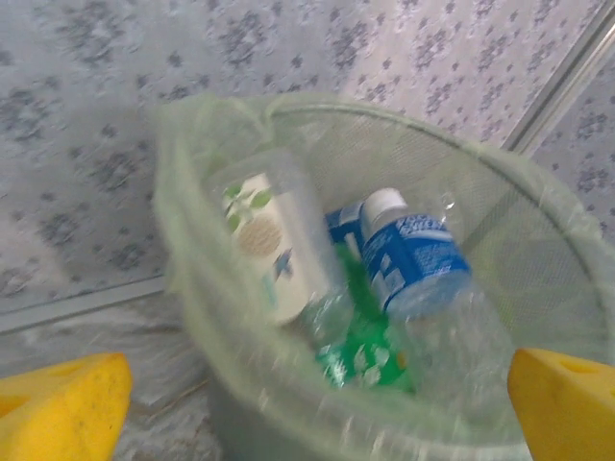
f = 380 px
Please check if the fingers are aligned to the white leaf-printed label at (274, 239) within 10 millimeters. Answer in JSON. Answer: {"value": false}
How far into the scene is the green bottle at (360, 360), counting from the camera? Use millimeters. Answer in JSON. Answer: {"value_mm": 238}
How deep is the white leaf-printed label at (274, 239) relative to the fingertips, in the gripper's pointing direction? Use millimeters. Answer in JSON. Answer: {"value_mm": 108}
Sideways distance, fingertips to the green bottle at (360, 360)? Use millimeters. Answer in JSON. Use signs: + is right. Answer: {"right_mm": 28}
